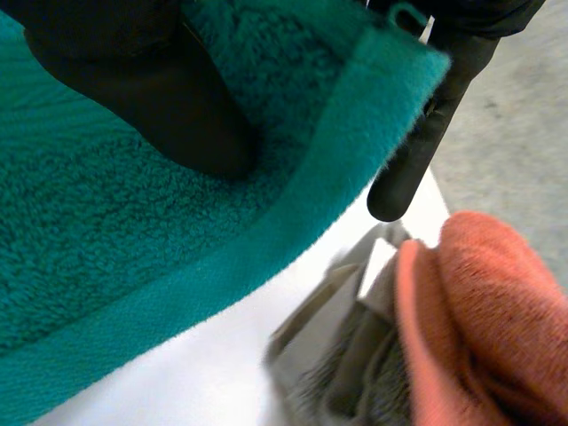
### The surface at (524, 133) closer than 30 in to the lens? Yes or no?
yes

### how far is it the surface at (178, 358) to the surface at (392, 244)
about 6.6 in

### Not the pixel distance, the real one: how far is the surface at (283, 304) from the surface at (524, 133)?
about 17.6 in

